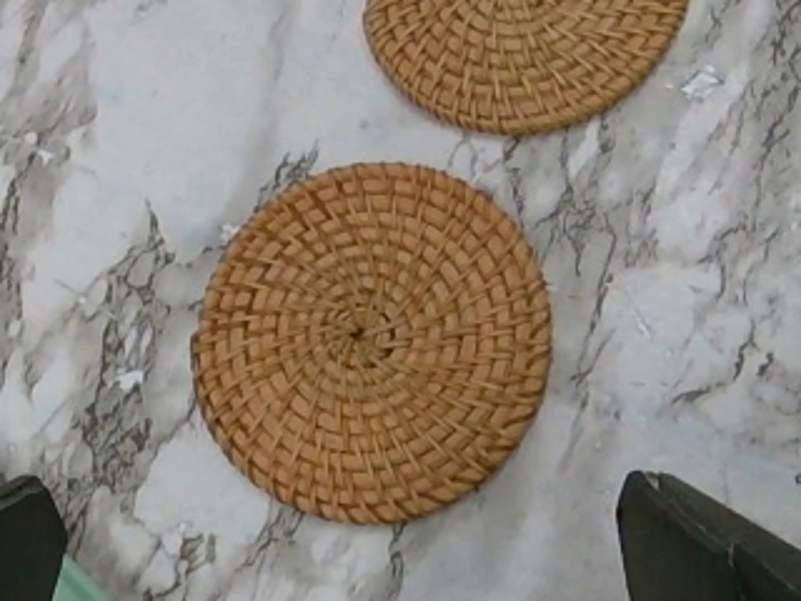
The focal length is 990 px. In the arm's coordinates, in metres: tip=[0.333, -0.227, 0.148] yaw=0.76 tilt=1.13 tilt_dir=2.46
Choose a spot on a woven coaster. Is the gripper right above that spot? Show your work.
Woven coaster: at (371, 339)
Where the gripper would land: (482, 548)
Error right in the picture ≈ -0.029 m
Error up in the picture ≈ 0.061 m
Picture right, in the arm's axes = (cos(yaw), sin(yaw)) = (cos(0.76), sin(0.76)) = (0.725, 0.689)
Picture up, in the arm's axes = (-sin(yaw), cos(yaw)) = (-0.689, 0.725)
Move = error right * picture right + error up * picture up = -0.029 * (0.725, 0.689) + 0.061 * (-0.689, 0.725) = (-0.063, 0.024) m
Goal = tip + move = (0.333, -0.227) + (-0.063, 0.024) = (0.270, -0.203) m
Distance to move = sqrt((-0.063)^2 + 0.024^2) = 0.067 m
Lined up (within 0.02 m)? 0.067 >= 0.02, so no
